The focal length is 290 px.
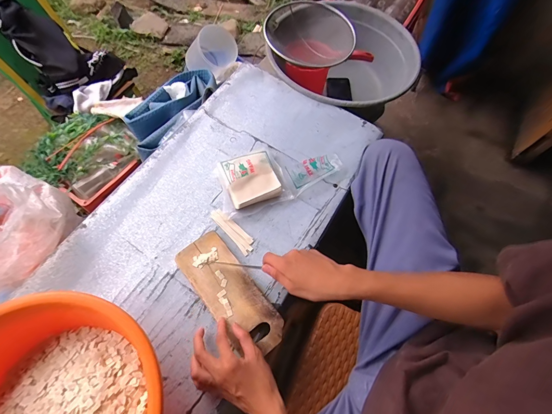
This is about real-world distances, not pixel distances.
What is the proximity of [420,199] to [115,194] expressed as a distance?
58.2 centimetres

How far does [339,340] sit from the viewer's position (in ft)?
1.932

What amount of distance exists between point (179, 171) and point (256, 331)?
0.356m

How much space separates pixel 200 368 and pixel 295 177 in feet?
1.280

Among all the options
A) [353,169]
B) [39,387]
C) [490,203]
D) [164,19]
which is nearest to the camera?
[39,387]

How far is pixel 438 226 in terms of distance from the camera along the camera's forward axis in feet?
1.706

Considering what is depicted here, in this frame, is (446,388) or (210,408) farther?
(210,408)

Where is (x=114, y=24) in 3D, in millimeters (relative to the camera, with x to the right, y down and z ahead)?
(-930, -1052, 1693)

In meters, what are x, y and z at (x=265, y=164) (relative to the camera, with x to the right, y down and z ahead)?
(-0.022, -0.088, 0.606)

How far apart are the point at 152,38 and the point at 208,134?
1.454 metres

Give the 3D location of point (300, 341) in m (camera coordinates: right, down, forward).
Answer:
(0.061, 0.332, 0.725)

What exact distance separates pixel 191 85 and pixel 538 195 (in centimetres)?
188.5

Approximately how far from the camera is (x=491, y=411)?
0.290 metres

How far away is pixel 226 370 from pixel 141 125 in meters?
0.675

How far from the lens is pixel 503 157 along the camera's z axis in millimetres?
1906

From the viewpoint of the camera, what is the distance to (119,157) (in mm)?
902

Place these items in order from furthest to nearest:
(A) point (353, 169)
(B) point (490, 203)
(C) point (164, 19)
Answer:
(C) point (164, 19) > (B) point (490, 203) > (A) point (353, 169)

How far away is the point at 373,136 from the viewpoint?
26.99 inches

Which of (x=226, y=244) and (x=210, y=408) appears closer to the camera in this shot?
(x=210, y=408)

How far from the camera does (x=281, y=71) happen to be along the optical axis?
732mm

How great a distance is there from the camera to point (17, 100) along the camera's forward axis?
1.639m

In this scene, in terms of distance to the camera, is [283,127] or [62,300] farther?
[283,127]

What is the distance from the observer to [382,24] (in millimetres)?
849
